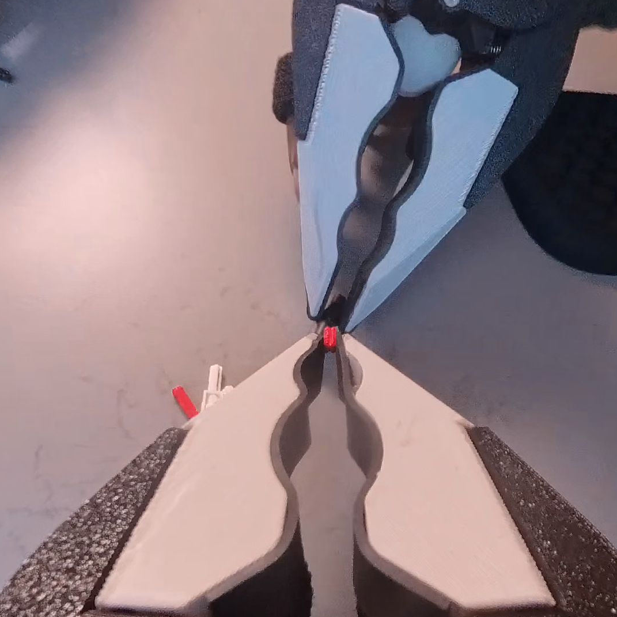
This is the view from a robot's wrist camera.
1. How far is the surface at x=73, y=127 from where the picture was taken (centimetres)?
24.0
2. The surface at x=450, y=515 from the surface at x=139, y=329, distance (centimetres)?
15.5
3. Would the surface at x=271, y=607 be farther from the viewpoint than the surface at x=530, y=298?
No
